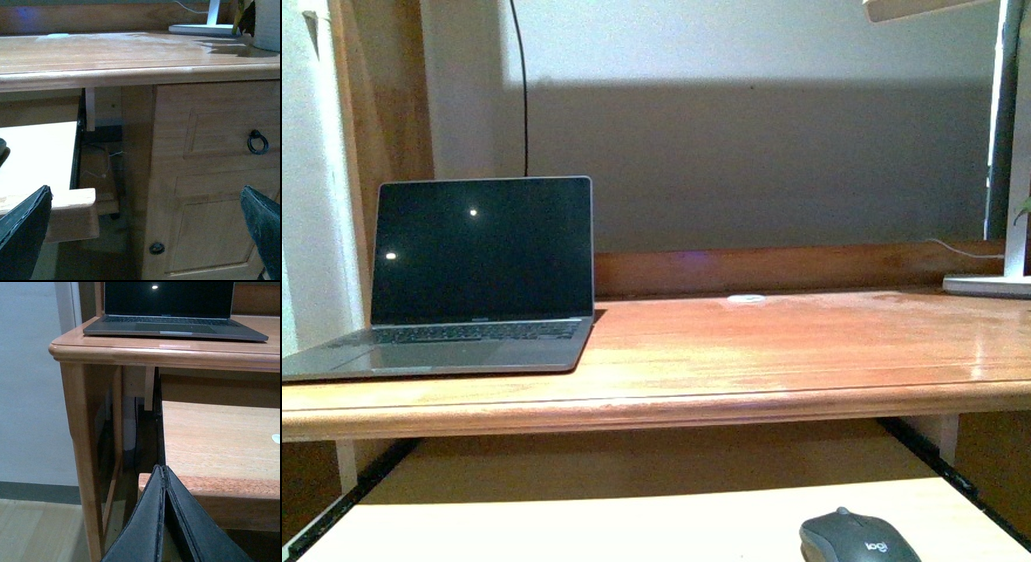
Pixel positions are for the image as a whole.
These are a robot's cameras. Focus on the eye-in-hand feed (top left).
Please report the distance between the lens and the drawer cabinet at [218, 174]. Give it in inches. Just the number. 19.6
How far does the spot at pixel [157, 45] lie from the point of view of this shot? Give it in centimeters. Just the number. 52.4
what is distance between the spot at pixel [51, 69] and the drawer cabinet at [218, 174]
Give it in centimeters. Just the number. 38.2
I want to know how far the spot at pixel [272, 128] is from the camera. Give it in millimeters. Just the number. 452
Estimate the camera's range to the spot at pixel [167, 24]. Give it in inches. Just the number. 31.9
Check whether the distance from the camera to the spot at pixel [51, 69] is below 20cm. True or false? False
